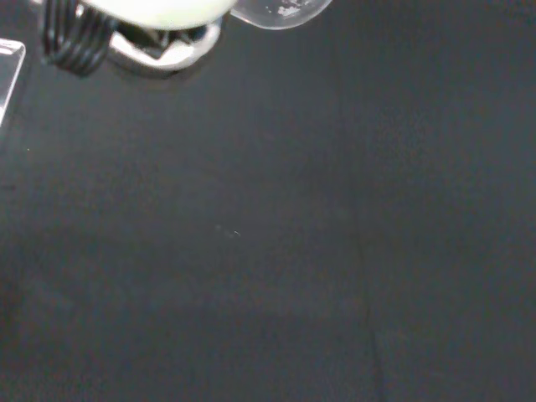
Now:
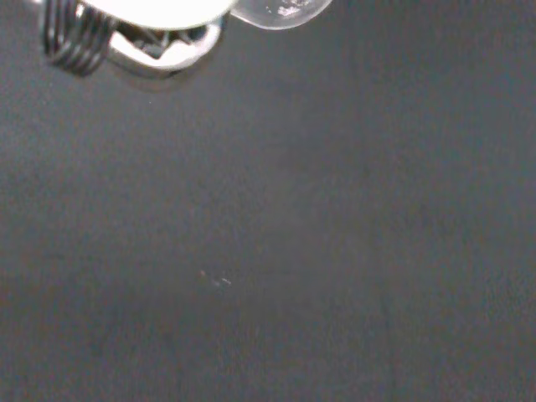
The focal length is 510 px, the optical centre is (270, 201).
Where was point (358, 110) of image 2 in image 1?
[342, 98]
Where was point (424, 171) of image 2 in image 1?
[395, 147]
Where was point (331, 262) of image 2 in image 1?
[321, 215]
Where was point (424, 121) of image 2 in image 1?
[395, 108]
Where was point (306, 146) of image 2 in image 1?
[300, 126]
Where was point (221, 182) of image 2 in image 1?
[232, 153]
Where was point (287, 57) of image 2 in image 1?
[283, 55]
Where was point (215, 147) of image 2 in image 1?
[227, 125]
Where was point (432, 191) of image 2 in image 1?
[402, 163]
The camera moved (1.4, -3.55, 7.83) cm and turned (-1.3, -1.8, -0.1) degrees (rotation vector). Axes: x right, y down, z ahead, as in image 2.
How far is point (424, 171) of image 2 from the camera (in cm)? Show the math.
Match in image 1: (395, 147)
Lens distortion: small
Without the rotation = (395, 147) rotated by (1.3, 1.8, 0.1) degrees = (413, 135)
Disparity in y = 135 - 171 = -36 px
Pixels from centre = 135 - 201 = -66 px
Depth = (focal length * move down - pixels from centre * move ahead) / disparity = (510 * (-3.55) - (-66) * 7.83) / (-36) = (-1810.5 - (-516.78)) / (-36) = -1293.72 / (-36) = 35.9 cm
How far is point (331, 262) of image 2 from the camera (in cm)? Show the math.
Match in image 1: (321, 215)
Lens distortion: small
Without the rotation = (321, 215) rotated by (1.3, 1.8, 0.1) degrees = (337, 204)
Disparity in y = 204 - 262 = -58 px
Pixels from centre = 204 - 201 = 3 px
Depth = (focal length * move down - pixels from centre * move ahead) / disparity = (510 * (-3.55) - 3 * 7.83) / (-58) = (-1810.5 - 23.49) / (-58) = -1833.99 / (-58) = 31.6 cm
